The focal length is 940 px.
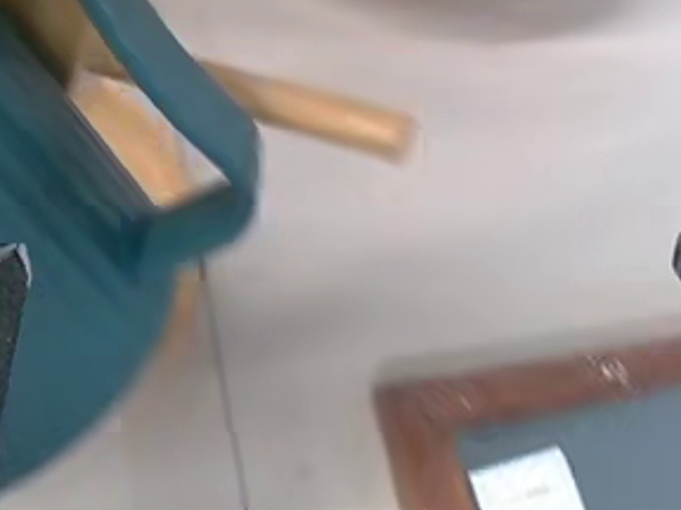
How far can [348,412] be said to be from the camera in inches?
12.22

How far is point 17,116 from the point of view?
150mm

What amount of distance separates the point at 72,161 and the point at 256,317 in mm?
150

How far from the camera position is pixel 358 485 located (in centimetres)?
30.5

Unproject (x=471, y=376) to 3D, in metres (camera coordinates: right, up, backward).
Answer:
(0.044, -0.041, -0.327)

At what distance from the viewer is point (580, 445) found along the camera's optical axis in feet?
1.094

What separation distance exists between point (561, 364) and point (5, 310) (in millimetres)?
274

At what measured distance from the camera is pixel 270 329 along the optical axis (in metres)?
0.307

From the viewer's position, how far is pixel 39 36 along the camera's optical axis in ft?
0.554

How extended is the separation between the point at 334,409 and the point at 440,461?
3.8 cm

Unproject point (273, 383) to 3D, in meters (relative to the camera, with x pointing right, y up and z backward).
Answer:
(-0.022, -0.041, -0.303)

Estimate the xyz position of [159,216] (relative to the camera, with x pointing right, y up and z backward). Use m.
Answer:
(-0.034, 0.007, -0.171)

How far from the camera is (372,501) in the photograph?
0.306 meters

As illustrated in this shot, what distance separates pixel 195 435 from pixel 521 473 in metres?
0.110

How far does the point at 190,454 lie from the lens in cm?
28.7

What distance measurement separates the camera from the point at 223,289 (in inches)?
12.02
